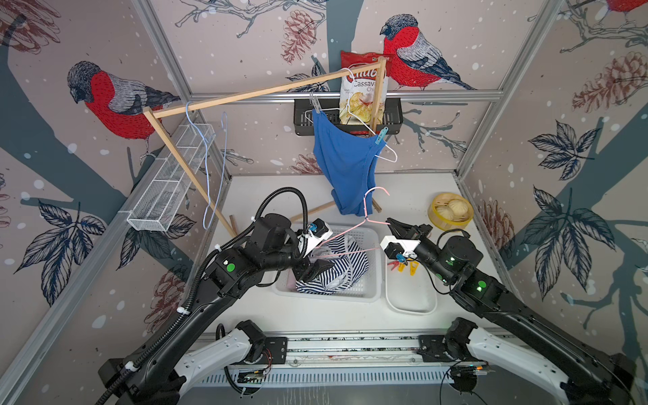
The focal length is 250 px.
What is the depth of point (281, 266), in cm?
53.9
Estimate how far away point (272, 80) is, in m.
0.914
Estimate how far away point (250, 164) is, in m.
1.231
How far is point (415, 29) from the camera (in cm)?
80.6
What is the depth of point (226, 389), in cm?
69.8
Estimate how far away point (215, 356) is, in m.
0.544
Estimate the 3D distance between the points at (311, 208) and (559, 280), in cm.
88.5
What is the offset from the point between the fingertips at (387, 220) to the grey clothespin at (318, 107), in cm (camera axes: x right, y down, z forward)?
-19.8, -35.9, 15.0
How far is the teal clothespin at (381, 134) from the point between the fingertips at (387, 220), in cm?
24.7
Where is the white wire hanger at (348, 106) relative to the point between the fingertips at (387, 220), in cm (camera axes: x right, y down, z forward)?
-9.1, -39.7, 24.8
